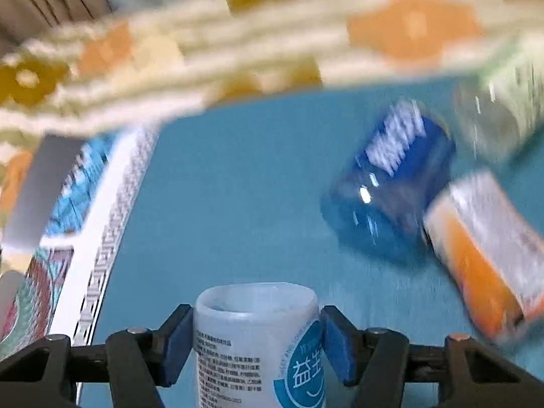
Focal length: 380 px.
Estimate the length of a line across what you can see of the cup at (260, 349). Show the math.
True size: about 4.3 cm
Opposite edges: (196, 352), (322, 348)
Size in pixels = sqrt((322 - 196)^2 + (352 - 348)^2) = 126 px
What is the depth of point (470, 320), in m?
0.193
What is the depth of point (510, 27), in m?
0.524
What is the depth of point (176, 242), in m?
0.311
